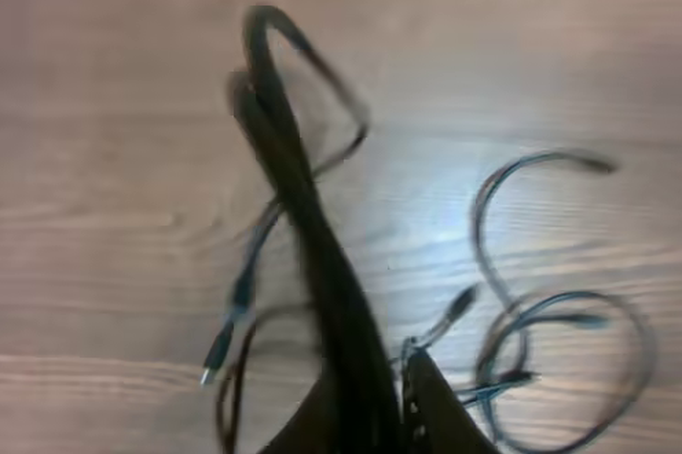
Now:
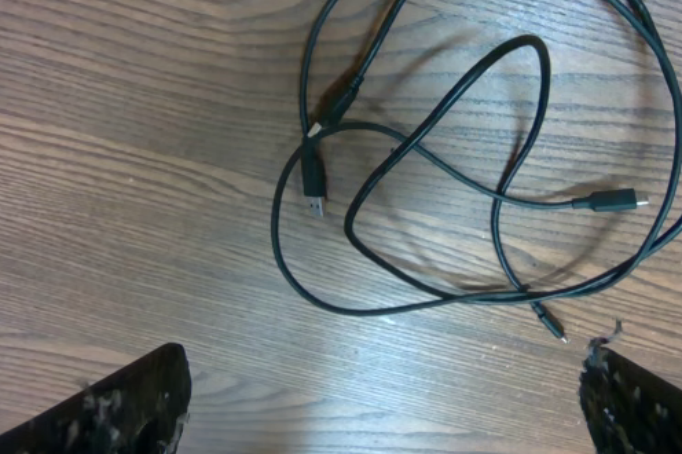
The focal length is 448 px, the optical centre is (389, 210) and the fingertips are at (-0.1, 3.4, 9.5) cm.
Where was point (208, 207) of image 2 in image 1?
[175, 399]
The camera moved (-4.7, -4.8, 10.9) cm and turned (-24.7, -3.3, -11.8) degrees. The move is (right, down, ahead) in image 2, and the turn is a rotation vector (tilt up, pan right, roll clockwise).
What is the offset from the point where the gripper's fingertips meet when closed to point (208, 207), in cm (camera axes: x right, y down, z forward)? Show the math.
Match in image 1: (175, 399)
Lens distortion: small
With the camera's turn undone = (175, 399) rotated by (24.7, 3.3, 11.8) degrees = (206, 155)
Disparity in y = 155 - 207 = -52 px
Pixels from centre = 155 - 210 = -55 px
Depth = (focal length × move down - pixels from centre × move ahead) / disparity = (448 × (-4.8) - (-55) × 10.9) / (-52) = (-2150.4 - (-599.5)) / (-52) = -1550.9 / (-52) = 29.8 cm
Right of the camera = (x - centre x) × depth / focal length = (208 - 389) × 29.8 / 448 = -12.0 cm
Down from the camera = (y - centre y) × depth / focal length = (207 - 210) × 29.8 / 448 = -0.2 cm
Offset = (right, down, depth) - fingertips = (-12.0, -0.2, 29.8) - (-0.1, 3.4, 9.5) = (-11.9, -3.6, 20.3) cm
Is that point where the fingertips would close? no
